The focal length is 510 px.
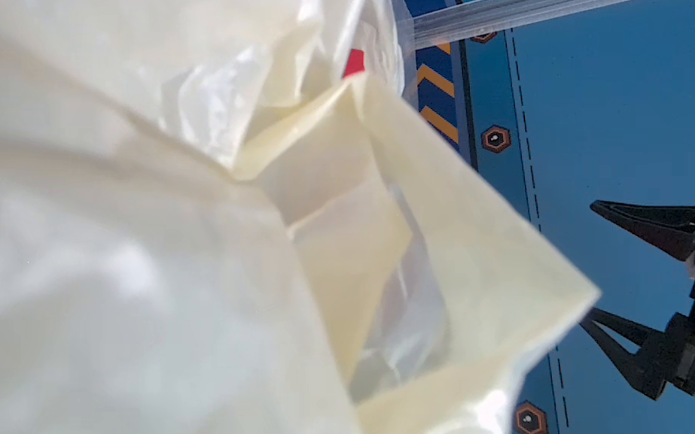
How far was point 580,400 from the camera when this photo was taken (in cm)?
81.5

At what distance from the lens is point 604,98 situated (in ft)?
2.906

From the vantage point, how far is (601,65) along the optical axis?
899mm

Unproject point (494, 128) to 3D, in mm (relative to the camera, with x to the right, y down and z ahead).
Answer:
(233, -146, 932)

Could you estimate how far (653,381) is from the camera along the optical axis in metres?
0.506

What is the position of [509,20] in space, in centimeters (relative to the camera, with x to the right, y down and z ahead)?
(27.1, -32.8, 94.7)

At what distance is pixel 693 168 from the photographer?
0.832 metres

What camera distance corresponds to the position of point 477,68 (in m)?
0.965

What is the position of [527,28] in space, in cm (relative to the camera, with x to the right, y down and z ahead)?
(29.9, -31.3, 95.0)

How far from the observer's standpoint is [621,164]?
33.88 inches

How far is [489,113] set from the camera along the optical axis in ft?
3.089

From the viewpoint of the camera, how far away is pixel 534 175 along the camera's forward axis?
0.895 m
